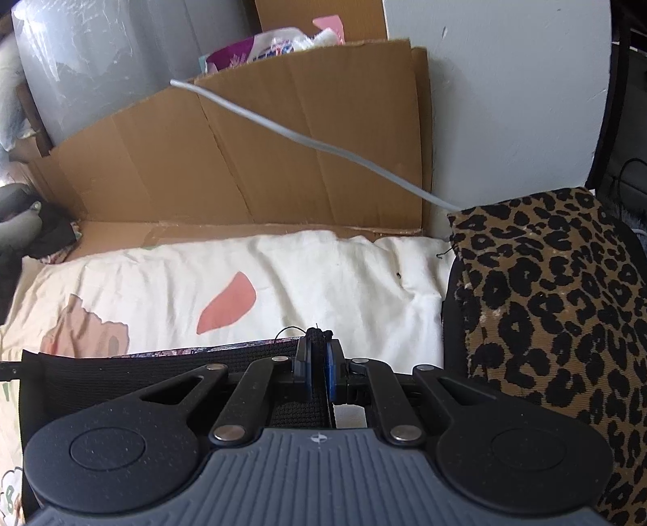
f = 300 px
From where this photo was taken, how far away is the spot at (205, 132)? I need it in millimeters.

318 millimeters

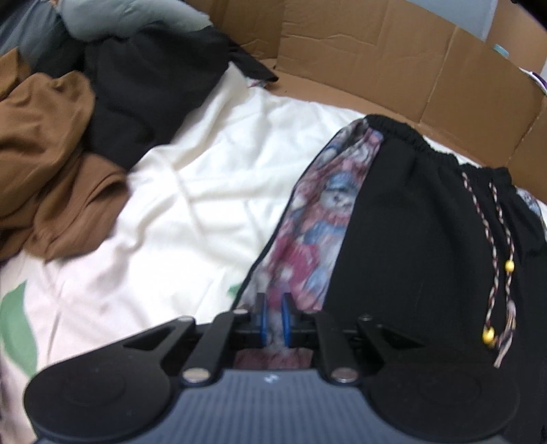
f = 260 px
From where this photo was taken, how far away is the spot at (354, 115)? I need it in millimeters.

305 millimeters

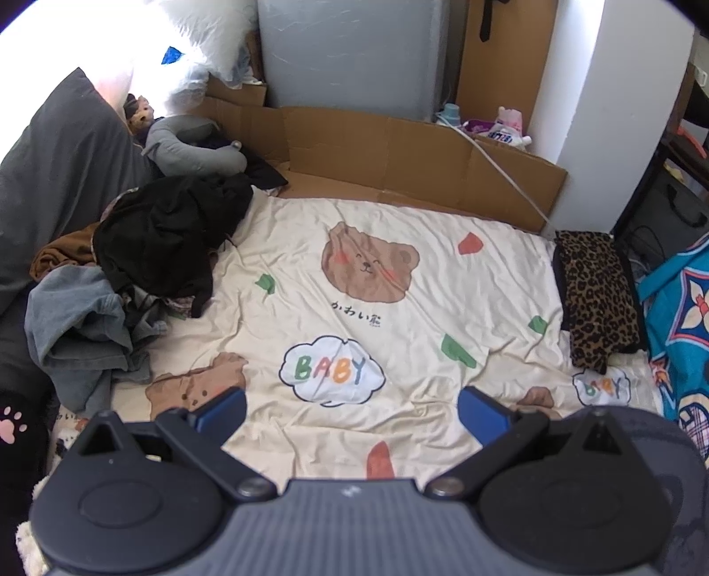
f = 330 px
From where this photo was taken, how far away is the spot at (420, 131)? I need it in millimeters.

715 millimeters

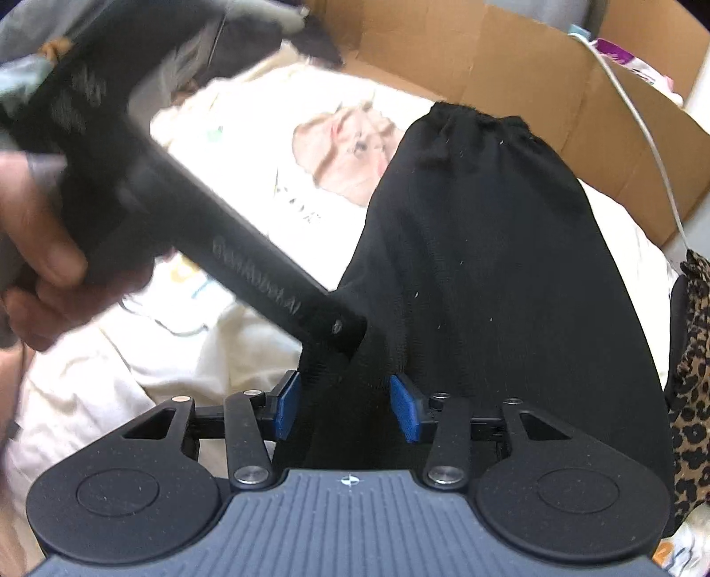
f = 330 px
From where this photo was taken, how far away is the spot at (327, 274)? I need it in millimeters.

287 millimeters

